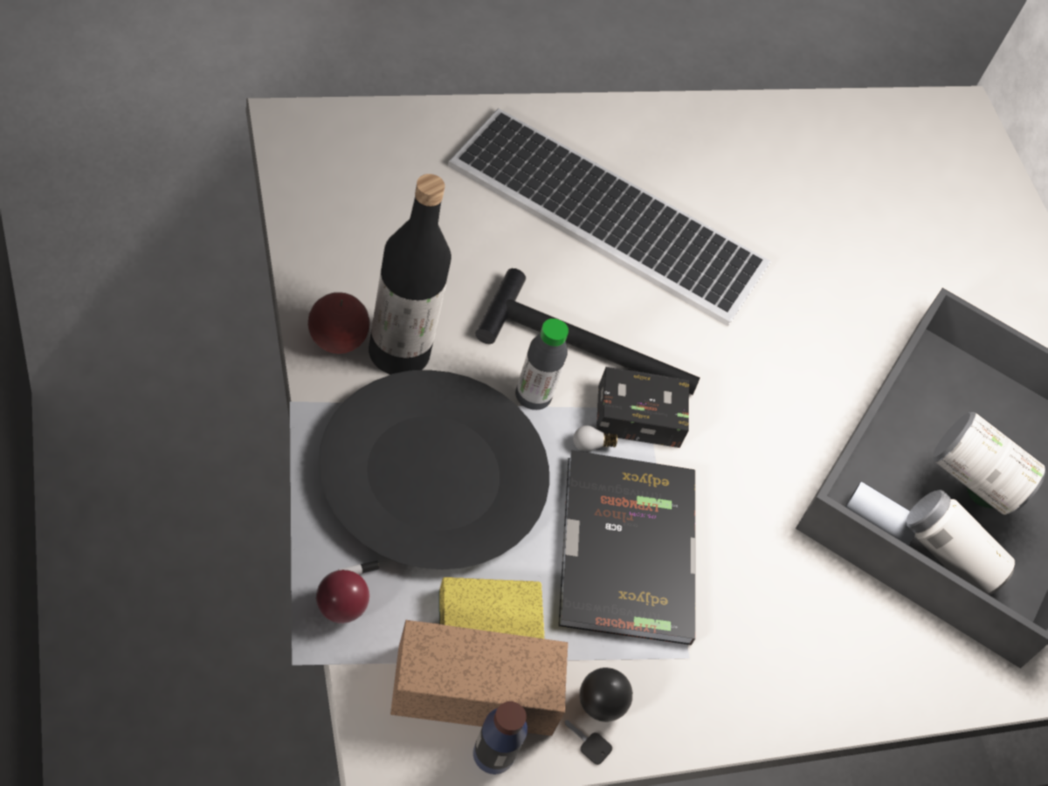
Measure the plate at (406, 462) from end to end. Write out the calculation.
Actual size ≈ 26.5 cm
Opposite edges: (322, 441), (546, 497)
Apparent size = √((546 − 322)² + (497 − 441)²) = 231 px
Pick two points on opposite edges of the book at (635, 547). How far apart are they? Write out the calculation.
Actual size ≈ 15.3 cm
Opposite edges: (564, 543), (694, 551)
Apparent size = √((694 − 564)² + (551 − 543)²) = 130 px
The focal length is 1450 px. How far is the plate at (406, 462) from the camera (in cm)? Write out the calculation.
Depth = focal length × actual size ÷ apparent size = 1450 × 26.5 ÷ 231 = 166.3 cm
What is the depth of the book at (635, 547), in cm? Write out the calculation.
Depth = focal length × actual size ÷ apparent size = 1450 × 15.3 ÷ 130 = 170.7 cm
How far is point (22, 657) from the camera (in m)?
1.885
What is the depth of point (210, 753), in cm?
214.4
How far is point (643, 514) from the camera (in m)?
1.678
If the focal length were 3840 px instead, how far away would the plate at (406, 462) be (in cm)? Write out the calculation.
Depth = focal length × actual size ÷ apparent size = 3840 × 26.5 ÷ 231 = 440.5 cm
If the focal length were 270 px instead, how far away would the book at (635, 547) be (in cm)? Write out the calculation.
Depth = focal length × actual size ÷ apparent size = 270 × 15.3 ÷ 130 = 31.8 cm
